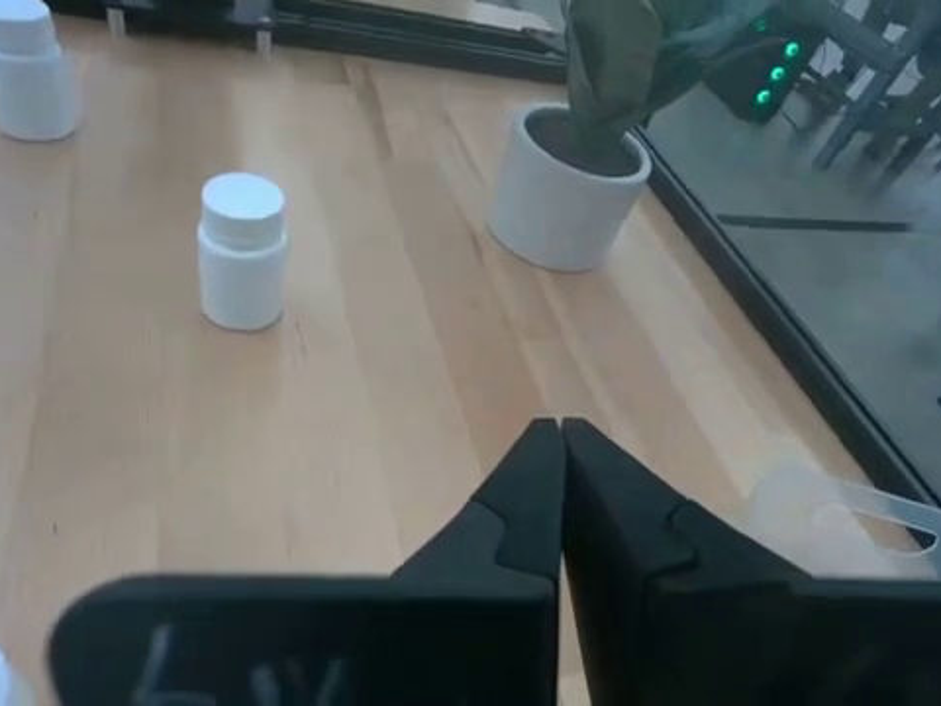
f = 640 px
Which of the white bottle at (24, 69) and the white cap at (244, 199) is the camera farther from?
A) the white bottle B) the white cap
A
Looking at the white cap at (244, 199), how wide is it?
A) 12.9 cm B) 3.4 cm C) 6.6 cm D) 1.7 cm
B
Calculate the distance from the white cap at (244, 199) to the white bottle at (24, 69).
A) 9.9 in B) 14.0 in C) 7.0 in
C
